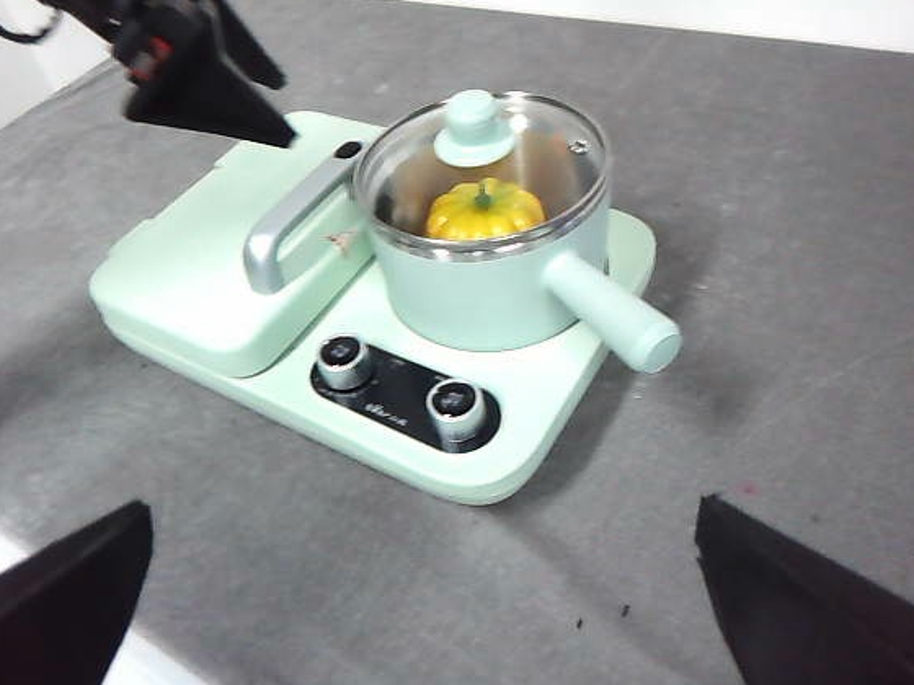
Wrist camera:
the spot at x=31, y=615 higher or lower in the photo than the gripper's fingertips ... Lower.
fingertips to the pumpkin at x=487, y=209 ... 39 centimetres.
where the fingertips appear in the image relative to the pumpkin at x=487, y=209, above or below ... Below.
